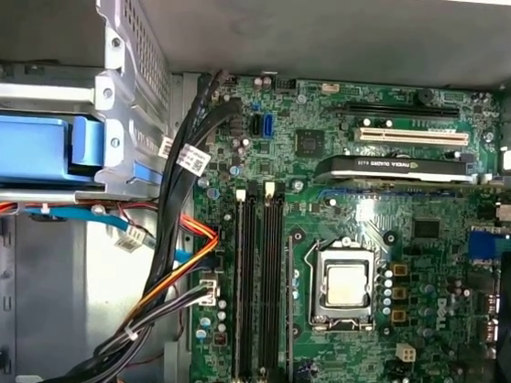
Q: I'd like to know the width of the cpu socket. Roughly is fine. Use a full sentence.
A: For the cpu socket, the width is 49mm.
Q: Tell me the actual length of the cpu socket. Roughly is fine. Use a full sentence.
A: The real-world length of the cpu socket comes to approximately 71mm.
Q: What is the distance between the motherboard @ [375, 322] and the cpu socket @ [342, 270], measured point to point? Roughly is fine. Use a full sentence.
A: The motherboard @ [375, 322] and the cpu socket @ [342, 270] are 53mm apart.
